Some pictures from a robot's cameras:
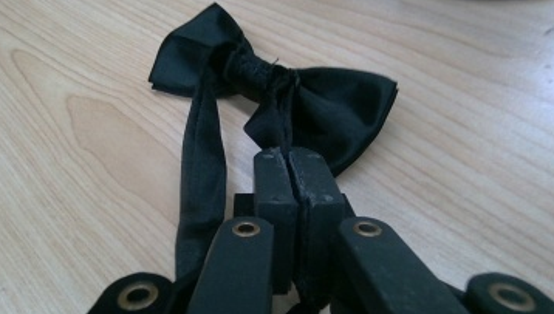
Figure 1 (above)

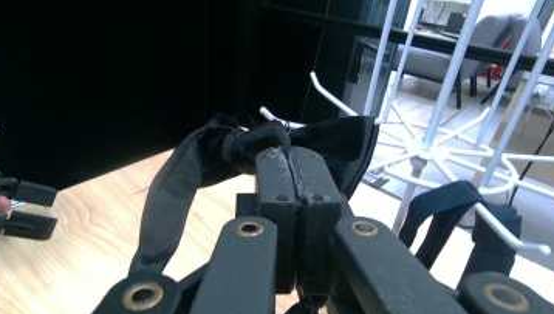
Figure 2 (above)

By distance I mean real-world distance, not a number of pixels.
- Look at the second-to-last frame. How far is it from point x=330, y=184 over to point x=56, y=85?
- 14.7 centimetres
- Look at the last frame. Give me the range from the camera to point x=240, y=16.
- 139.2 centimetres
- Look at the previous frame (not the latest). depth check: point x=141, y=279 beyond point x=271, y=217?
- no
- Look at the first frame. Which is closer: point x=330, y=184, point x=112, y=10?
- point x=330, y=184
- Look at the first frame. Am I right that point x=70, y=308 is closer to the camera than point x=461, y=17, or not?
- yes
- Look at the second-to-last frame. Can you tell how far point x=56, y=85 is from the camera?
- 15.7 centimetres
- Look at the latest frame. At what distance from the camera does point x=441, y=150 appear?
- 21.5 centimetres
